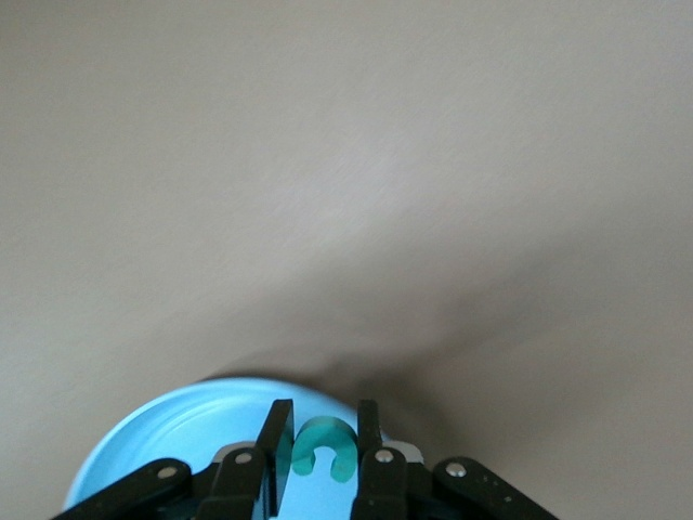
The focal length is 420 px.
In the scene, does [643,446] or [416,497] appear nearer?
[416,497]

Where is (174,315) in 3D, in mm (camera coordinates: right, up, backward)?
(-98, -29, -234)

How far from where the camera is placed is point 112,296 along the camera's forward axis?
0.774 feet

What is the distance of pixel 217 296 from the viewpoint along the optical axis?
0.232 meters

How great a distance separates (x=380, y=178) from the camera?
0.726 feet

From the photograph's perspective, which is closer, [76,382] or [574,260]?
[574,260]

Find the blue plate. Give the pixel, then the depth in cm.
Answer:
(162, 440), 23.1 cm

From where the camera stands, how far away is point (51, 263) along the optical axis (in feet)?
0.778

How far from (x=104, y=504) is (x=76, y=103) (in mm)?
219

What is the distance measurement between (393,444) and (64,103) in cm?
24.6

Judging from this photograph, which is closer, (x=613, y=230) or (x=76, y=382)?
(x=613, y=230)

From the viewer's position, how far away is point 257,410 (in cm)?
22.7

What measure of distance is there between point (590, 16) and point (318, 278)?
19.2 centimetres

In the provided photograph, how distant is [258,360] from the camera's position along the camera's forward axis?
0.232 meters

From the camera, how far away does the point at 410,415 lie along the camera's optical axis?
0.229 metres

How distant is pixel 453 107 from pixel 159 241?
17.4 centimetres

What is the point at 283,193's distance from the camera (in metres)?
0.225

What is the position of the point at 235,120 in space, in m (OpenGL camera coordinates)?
(-0.061, 0.077, -0.225)
